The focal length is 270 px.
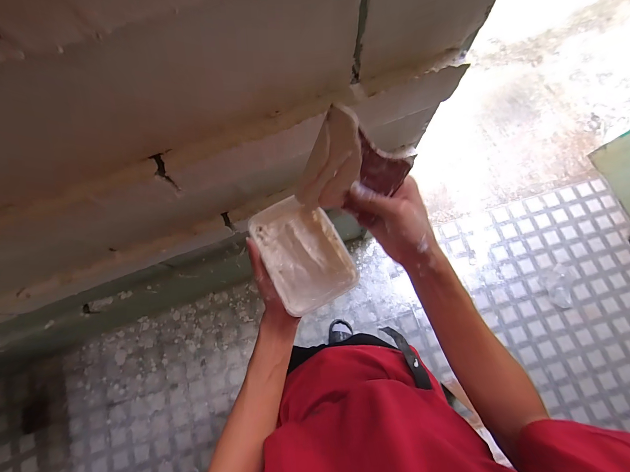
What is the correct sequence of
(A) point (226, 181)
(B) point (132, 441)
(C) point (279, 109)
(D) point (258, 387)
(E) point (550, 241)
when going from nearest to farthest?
1. (D) point (258, 387)
2. (C) point (279, 109)
3. (A) point (226, 181)
4. (B) point (132, 441)
5. (E) point (550, 241)

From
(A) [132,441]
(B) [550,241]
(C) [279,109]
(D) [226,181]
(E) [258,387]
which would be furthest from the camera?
(B) [550,241]

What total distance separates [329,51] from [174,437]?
1.687 m

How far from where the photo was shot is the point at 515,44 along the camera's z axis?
5.685ft

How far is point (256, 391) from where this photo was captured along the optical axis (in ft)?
1.225

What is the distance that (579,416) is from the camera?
4.131 feet

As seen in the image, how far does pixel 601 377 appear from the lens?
1.333 m

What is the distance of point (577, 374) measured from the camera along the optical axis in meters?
1.337

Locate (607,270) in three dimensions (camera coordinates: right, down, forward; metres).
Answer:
(1.546, 0.184, 1.451)

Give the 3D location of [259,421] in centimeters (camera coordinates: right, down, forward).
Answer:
(-7.3, 24.5, 36.0)

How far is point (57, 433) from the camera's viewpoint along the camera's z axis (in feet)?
4.555

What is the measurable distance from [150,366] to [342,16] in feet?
5.435

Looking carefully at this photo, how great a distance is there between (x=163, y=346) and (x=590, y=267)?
228.4 cm

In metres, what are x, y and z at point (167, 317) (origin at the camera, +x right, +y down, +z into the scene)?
(-0.783, 0.435, 1.457)

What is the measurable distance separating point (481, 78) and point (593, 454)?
6.605ft

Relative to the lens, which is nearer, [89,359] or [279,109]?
[279,109]

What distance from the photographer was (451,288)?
314 millimetres

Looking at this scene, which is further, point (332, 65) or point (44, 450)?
point (44, 450)

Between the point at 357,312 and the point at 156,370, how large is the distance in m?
1.063

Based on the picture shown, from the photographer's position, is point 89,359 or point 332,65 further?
point 89,359

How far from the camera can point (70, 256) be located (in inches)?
25.14

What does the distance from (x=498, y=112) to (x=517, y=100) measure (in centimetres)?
14.3

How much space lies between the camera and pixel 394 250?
323mm
